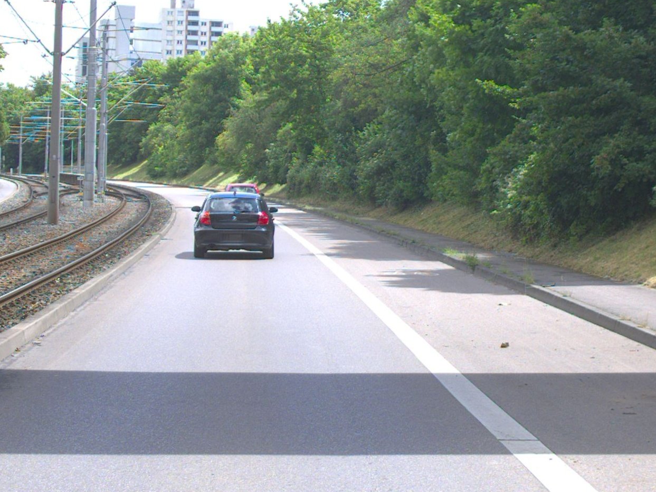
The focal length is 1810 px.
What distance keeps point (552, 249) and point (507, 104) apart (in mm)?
7230

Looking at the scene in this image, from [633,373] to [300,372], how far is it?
2.96m

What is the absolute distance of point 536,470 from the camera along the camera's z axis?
1040cm

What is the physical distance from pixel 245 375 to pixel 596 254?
61.0ft

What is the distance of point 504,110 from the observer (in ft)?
145

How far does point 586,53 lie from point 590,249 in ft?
13.4

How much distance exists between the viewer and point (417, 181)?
216 feet

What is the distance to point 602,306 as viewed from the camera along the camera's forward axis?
22964 millimetres

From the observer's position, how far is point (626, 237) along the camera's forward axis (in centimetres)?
3329

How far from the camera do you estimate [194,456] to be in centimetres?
1081

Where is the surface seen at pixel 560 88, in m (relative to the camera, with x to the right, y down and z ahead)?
(4.36, -2.91, 33.84)

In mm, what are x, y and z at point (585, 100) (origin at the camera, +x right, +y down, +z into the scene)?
(4534, -2546, 31896)

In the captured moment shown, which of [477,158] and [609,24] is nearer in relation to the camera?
[609,24]

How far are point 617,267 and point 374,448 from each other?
19815mm

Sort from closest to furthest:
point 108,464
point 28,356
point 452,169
point 108,464 → point 28,356 → point 452,169

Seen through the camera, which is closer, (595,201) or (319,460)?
(319,460)

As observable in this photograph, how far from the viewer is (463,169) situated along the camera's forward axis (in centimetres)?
5680

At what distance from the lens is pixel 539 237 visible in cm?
3933

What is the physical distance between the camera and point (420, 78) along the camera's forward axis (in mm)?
69200

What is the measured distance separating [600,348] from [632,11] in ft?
54.0

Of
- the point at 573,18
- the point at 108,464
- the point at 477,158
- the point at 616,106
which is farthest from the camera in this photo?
the point at 477,158

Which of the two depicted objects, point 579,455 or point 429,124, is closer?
point 579,455

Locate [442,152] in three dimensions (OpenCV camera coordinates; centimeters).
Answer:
(392, -318, 6210)
